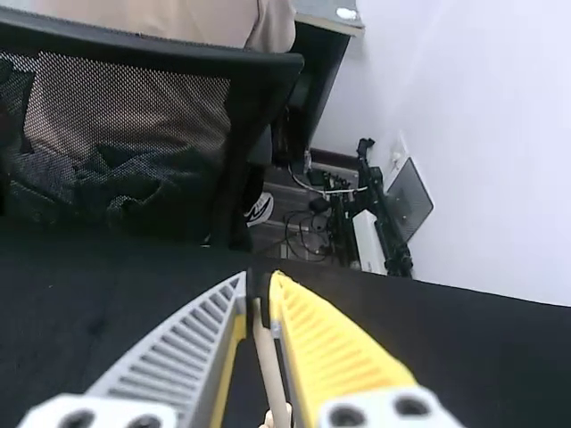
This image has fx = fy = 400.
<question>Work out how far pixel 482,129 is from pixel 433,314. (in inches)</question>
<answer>35.0 in.</answer>
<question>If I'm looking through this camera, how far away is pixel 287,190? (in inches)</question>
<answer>69.1 in.</answer>
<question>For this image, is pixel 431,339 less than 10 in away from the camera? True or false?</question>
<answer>False.</answer>
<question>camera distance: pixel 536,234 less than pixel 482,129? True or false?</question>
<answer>True.</answer>
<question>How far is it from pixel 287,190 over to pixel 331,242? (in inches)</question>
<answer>11.9 in.</answer>
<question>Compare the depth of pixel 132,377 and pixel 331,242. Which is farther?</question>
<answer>Pixel 331,242.</answer>
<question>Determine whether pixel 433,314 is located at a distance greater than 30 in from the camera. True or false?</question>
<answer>False.</answer>
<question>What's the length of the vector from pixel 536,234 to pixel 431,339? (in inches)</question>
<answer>25.2 in.</answer>
